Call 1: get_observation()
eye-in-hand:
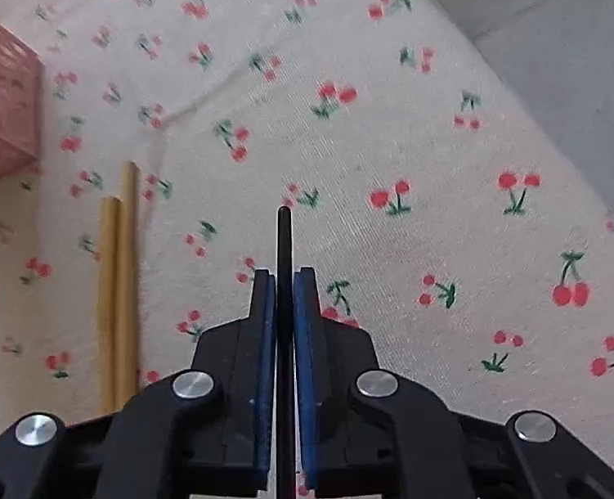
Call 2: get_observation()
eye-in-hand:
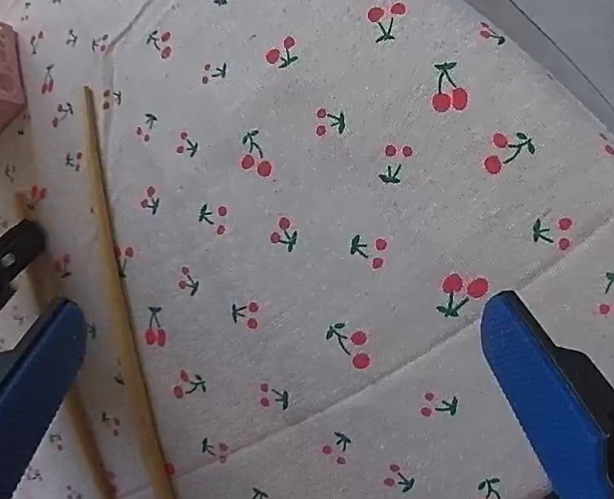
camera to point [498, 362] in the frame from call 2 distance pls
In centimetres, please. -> That's 11.1cm.
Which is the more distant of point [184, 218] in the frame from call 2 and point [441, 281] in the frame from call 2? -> Point [184, 218] in the frame from call 2 is more distant.
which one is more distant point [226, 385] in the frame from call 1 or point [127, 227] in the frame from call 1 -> Point [127, 227] in the frame from call 1 is further away.
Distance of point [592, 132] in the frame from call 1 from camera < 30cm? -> No
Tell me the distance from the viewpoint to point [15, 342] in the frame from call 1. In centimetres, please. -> Its depth is about 20.3cm.
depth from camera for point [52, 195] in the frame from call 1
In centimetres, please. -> The depth is 21.2cm.
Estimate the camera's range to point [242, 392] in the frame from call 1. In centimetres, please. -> Close to 7.9cm.
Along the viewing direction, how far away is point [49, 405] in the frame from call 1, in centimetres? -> It's about 19.1cm away.
